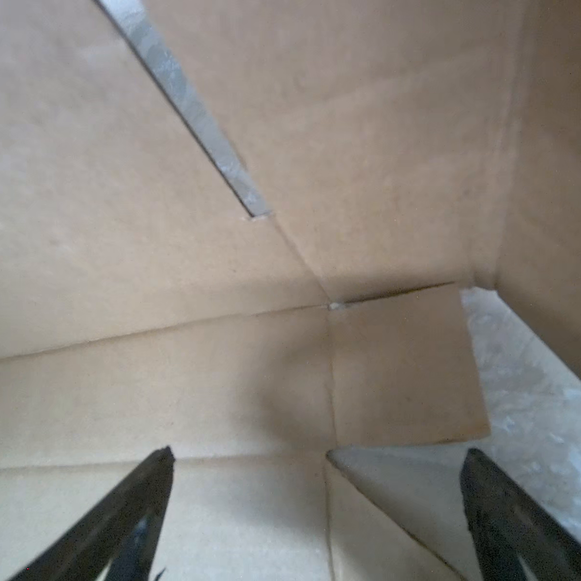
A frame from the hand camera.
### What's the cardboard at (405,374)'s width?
4.9 cm

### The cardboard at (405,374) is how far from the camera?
11.5 cm

